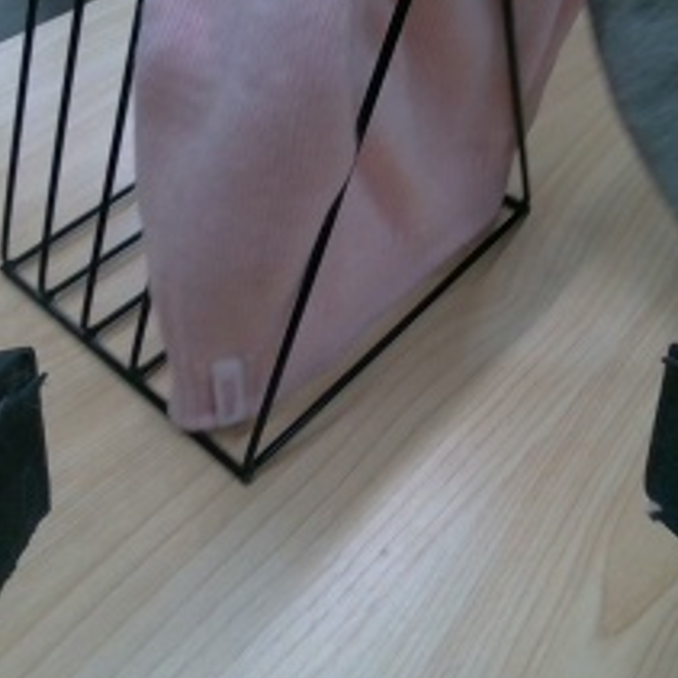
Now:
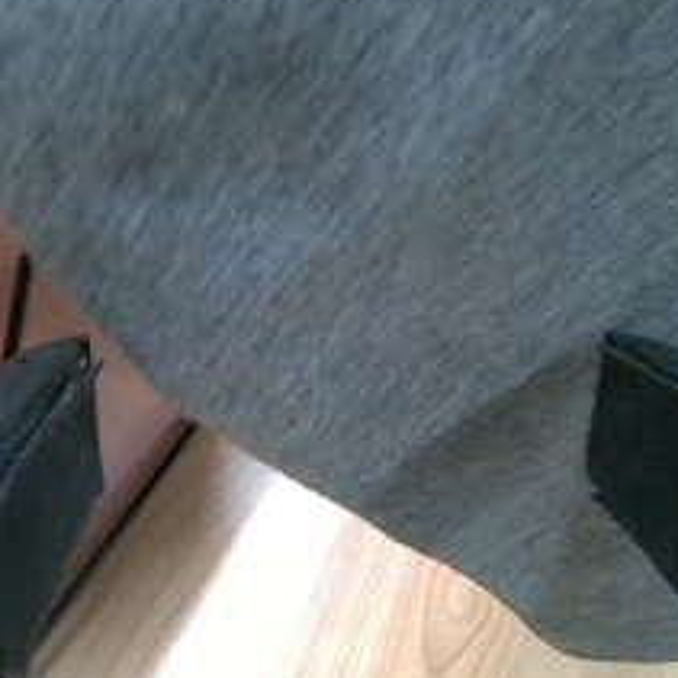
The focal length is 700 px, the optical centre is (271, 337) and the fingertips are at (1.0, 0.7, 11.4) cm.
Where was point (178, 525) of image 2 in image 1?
[441, 346]
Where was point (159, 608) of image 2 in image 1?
[409, 415]
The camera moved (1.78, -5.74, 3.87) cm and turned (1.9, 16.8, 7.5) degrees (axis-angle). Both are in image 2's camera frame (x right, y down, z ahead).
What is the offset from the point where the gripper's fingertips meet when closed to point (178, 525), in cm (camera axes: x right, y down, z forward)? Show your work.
Same point in image 1: (441, 346)
Lens distortion: small
With the camera's turn undone = (441, 346) rotated by (-1.9, -16.8, -7.5) degrees = (234, 360)
Parallax in y = 360 - 525 = -165 px
Pixels from centre = 360 - 337 = 23 px
Depth = (focal length * move down - pixels from centre * move ahead) / parallax = (700 * (-5.74) - 23 * 3.87) / (-165) = (-4018 - 89.01) / (-165) = -4107.01 / (-165) = 24.9 cm
Right of the camera = (x - centre x) * depth / focal length = (178 - 271) * 24.9 / 700 = -3.3 cm
Down from the camera = (y - centre y) * depth / focal length = (525 - 337) * 24.9 / 700 = 6.7 cm
Offset = (right, down, depth) - fingertips = (-3.3, 6.7, 24.9) - (1.0, 0.7, 11.4) = (-4.3, 6.0, 13.5) cm
Would the fingertips close on that exact spot? no
